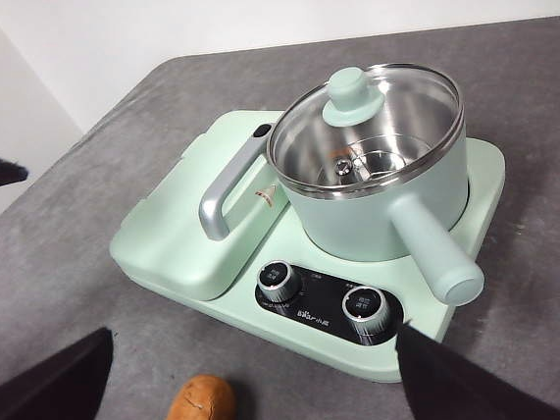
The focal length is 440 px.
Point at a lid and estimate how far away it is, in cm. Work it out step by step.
Pixel: (369, 130)
Edge pixels: (268, 145), (462, 115)
Size in the image = sqrt((462 - 268)^2 + (145 - 115)^2) = 196 px
True size: about 15.2 cm
Depth = focal length * true size / size in the image = 440 * 15.2 / 196 = 34.1 cm
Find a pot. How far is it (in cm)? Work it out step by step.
Pixel: (367, 152)
Edge pixels: (338, 256), (391, 64)
Size in the image = sqrt((391 - 338)^2 + (256 - 64)^2) = 199 px
True size: about 16.7 cm
Depth = focal length * true size / size in the image = 440 * 16.7 / 199 = 36.9 cm
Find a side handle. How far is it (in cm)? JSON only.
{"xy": [210, 208], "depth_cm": 41.0}
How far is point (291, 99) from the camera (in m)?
0.720
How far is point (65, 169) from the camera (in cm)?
88.0
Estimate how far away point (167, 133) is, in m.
0.812
